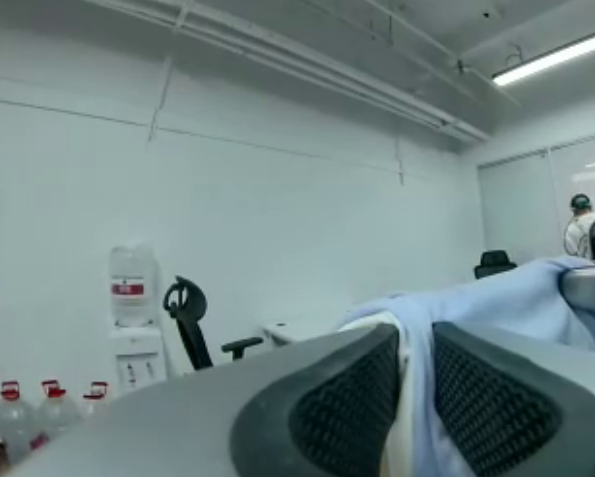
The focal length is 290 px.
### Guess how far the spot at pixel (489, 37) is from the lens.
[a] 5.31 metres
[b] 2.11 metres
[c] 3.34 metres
b

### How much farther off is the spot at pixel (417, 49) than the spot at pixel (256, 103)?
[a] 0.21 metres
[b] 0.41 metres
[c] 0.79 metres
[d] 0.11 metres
b

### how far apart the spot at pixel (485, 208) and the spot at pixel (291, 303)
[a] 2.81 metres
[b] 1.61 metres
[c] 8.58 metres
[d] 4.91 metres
a

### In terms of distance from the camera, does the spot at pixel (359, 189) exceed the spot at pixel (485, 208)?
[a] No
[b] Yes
a

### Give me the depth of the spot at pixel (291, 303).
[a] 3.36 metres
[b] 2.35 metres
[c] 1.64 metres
b

